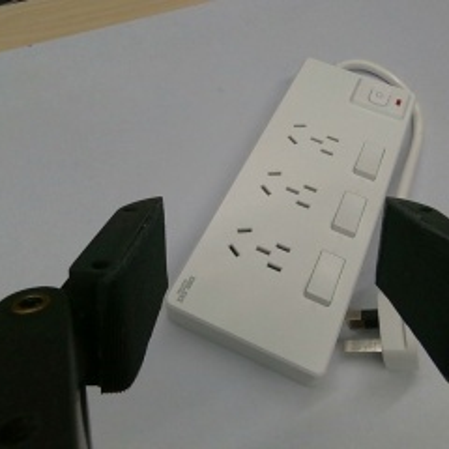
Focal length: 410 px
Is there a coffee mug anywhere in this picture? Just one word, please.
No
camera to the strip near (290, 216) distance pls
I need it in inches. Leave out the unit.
9.1
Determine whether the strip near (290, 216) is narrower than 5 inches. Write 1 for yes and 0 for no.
1
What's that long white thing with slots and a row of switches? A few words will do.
A power strip
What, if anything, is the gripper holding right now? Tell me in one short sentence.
The gripper isn't holding anything; its jaws are open.
